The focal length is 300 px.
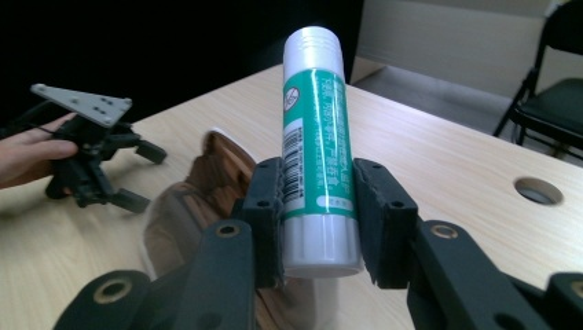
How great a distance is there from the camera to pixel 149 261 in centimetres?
30.6

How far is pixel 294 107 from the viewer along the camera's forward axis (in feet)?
0.402

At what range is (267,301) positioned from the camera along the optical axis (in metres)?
0.270

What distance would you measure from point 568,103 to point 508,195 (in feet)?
3.163

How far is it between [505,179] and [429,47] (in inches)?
74.73

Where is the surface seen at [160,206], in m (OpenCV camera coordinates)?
(-0.138, 0.045, 0.314)

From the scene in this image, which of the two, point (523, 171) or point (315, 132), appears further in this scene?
point (523, 171)

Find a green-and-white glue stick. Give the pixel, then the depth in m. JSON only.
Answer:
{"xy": [316, 147], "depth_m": 0.103}

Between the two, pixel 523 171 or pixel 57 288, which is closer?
pixel 57 288

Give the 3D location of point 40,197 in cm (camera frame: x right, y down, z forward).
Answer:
(-33.5, 4.4, 39.7)

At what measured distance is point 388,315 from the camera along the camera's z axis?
0.261 metres

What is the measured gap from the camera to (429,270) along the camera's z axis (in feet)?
0.205

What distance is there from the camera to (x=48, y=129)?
32.4cm

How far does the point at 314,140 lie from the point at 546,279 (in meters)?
0.313

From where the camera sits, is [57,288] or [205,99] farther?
[205,99]

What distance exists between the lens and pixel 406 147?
44.7 centimetres

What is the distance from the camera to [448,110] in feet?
5.867

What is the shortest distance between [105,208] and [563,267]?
0.509 meters
